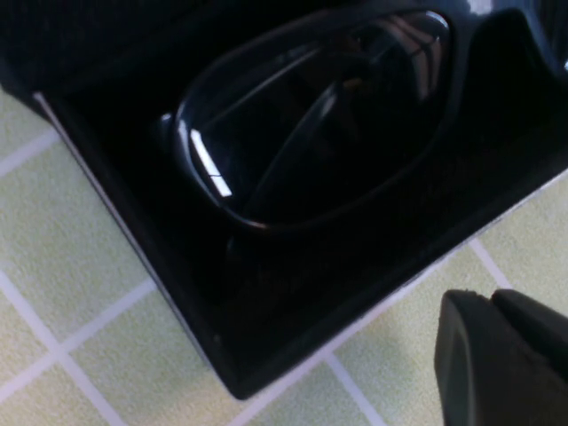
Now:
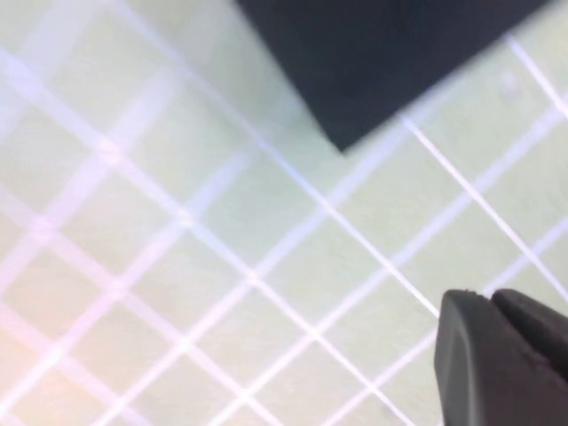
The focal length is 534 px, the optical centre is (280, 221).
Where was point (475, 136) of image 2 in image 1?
[419, 377]
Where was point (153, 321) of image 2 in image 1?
out of view
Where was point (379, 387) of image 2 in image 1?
out of view
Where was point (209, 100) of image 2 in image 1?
out of view
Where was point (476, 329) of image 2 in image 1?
on the gripper
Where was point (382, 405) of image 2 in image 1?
out of view
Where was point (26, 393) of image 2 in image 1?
out of view
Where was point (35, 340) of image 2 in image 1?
out of view
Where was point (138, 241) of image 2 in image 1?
out of view
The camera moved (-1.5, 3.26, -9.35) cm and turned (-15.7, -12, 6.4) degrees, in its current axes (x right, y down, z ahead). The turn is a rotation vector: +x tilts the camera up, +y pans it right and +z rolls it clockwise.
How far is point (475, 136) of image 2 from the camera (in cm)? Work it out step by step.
In image 1: (419, 377)
Lens distortion: small
Without the rotation = (419, 377) rotated by (15.7, 12, -6.4) degrees = (549, 209)
Shift in x = 549 - 475 = 74 px
Pixels from centre = 549 - 280 = 269 px
Depth = (focal length * move right - pixels from centre * move ahead) / shift = (534 * (-1.5) - 269 * (-9.35)) / 74 = (-801 - (-2515.15)) / 74 = 1714.15 / 74 = 23.2 cm
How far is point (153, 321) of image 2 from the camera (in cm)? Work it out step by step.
In image 1: out of view, so can't triangulate
Depth by eye: about 25.9 cm
